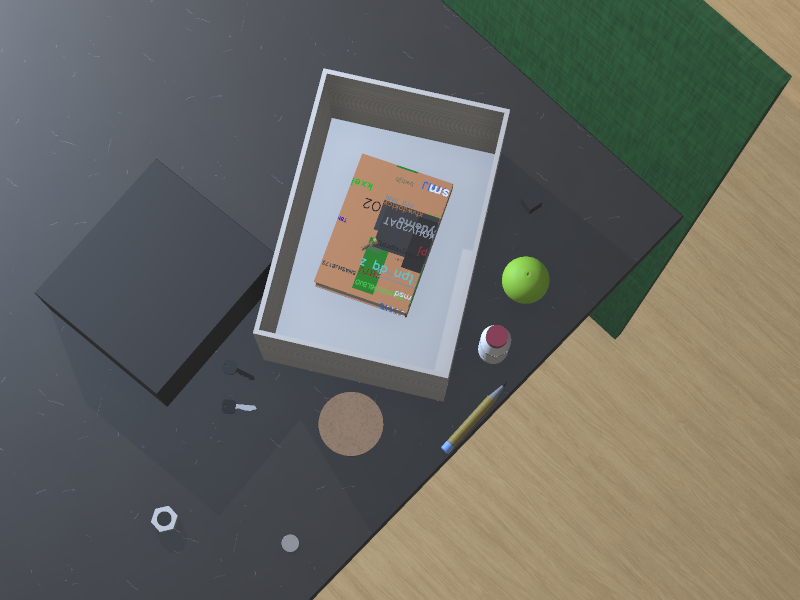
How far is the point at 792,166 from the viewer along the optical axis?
310.7 centimetres

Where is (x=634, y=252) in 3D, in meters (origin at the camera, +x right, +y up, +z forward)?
(0.337, 0.068, 2.141)

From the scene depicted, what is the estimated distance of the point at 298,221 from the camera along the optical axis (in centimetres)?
208.1

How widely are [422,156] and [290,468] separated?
492mm

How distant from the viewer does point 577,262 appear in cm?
213.8

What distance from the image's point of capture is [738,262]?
10.025 ft

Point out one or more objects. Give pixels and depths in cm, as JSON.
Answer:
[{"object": "bottle", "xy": [494, 344], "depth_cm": 201.8}, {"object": "book", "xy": [397, 229], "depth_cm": 211.7}]

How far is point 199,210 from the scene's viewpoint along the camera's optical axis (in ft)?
6.737

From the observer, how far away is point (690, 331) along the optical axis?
302.0 centimetres

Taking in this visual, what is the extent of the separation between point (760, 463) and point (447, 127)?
1.204m

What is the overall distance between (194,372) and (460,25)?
25.68 inches

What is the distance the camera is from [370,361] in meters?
1.935

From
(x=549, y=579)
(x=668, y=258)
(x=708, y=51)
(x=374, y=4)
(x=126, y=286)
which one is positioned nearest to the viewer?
(x=708, y=51)

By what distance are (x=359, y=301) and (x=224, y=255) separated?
20.9cm

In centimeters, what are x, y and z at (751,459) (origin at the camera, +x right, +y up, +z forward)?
(69.8, -31.7, 295.7)

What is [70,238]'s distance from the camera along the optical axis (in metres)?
2.144

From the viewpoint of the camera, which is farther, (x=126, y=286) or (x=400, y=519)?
(x=400, y=519)
